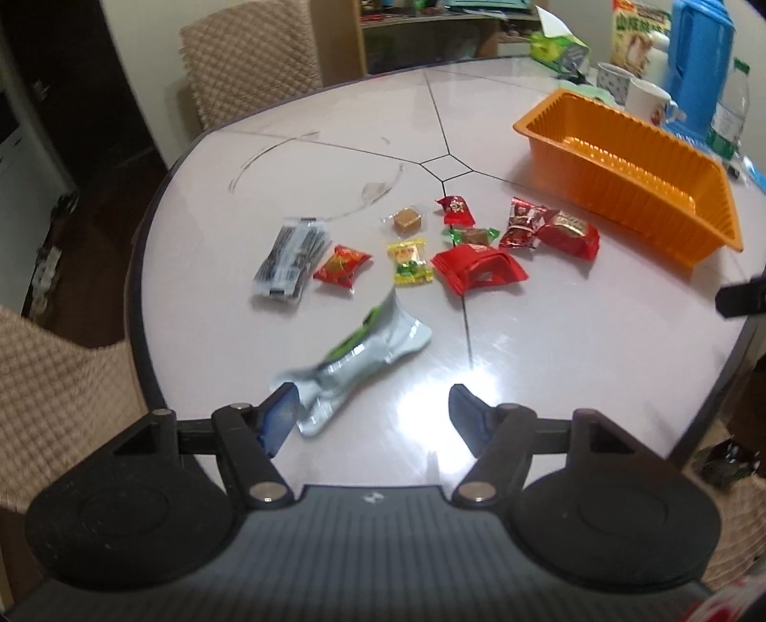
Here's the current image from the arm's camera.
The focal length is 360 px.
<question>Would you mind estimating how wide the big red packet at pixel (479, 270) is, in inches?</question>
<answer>1.4 in.</answer>
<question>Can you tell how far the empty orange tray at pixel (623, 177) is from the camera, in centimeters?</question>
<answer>25.7 cm.</answer>
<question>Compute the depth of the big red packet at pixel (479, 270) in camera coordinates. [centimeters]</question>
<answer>26.4 cm.</answer>
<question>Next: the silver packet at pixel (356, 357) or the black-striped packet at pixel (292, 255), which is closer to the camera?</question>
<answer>The silver packet.</answer>
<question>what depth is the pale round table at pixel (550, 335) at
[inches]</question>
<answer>9.8 in.</answer>
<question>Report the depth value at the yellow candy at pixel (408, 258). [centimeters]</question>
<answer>29.1 cm.</answer>
